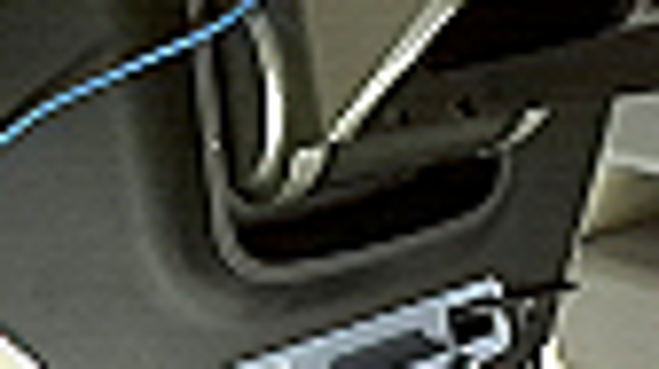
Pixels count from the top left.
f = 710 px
[request] Compared to the point at (98, 19), how much farther from the lens is the point at (545, 231) (m)? Digits only.
[reply] 0.191
[request] How far away does the point at (482, 270) sit from the point where this was shot (m)? Digits only.
[reply] 0.511
[request] camera to the point at (286, 333) distance pls
Use m. Digits only.
[reply] 0.421
[request] Judging by depth only, is the point at (388, 247) nearer to the viewer than the point at (254, 160)?
[reply] No.
[request] 0.6 meters — is the point at (333, 286) closer than that to the camera?
[reply] Yes.
[request] Please compute the straight-line distance between the point at (545, 231) and the point at (482, 270). Use m. Digits only.
[reply] 0.066
